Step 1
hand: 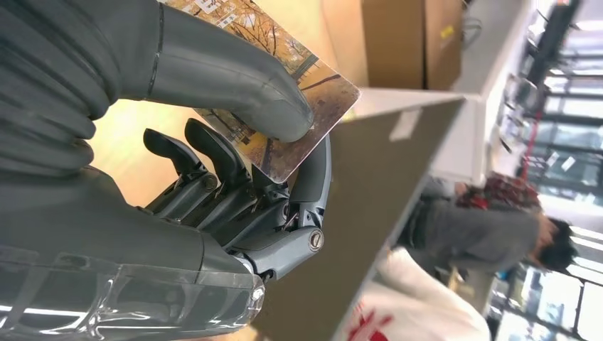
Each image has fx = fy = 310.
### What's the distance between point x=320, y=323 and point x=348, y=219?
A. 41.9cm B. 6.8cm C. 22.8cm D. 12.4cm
D

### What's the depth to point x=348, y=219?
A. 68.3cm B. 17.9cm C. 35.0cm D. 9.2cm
C

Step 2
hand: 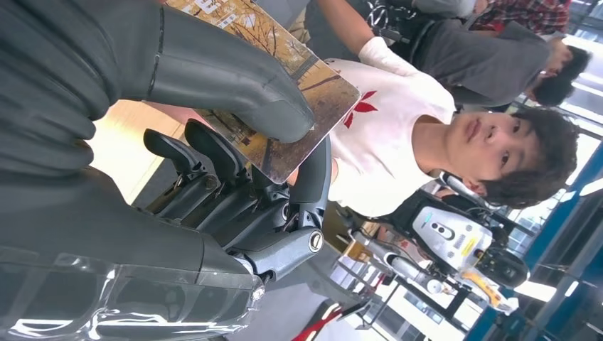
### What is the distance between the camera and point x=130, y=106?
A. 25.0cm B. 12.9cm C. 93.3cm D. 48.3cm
D

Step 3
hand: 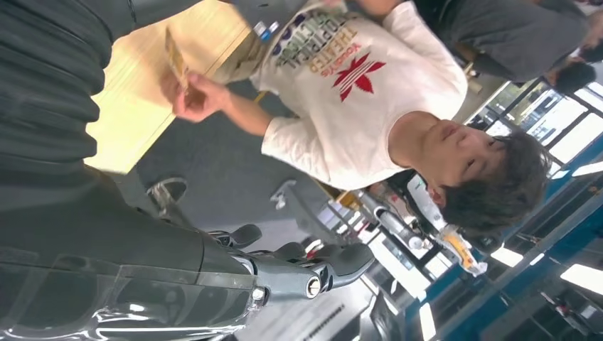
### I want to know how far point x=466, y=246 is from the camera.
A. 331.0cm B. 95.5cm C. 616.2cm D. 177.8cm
D

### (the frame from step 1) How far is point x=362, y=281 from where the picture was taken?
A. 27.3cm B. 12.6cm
A

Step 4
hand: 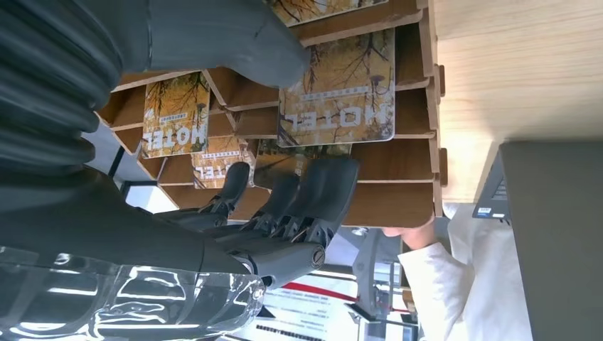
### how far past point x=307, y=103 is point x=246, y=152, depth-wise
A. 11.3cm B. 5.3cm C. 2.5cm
B

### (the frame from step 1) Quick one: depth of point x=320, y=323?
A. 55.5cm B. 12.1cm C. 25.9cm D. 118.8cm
C

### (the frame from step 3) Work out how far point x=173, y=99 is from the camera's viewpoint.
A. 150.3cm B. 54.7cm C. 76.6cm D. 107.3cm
B

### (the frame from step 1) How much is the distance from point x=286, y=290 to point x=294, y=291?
1.1cm

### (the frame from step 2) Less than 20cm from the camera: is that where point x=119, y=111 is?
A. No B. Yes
A

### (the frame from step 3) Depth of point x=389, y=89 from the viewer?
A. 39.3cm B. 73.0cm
B

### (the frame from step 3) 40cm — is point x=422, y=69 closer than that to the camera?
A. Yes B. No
B

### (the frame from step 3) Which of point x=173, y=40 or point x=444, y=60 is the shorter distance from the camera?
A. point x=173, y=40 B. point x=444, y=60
A

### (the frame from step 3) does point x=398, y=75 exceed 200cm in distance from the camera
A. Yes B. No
B

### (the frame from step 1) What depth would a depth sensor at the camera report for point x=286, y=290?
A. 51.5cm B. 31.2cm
B

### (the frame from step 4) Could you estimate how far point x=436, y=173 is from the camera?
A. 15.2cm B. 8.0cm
A

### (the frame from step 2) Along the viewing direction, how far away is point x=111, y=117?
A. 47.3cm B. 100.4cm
A

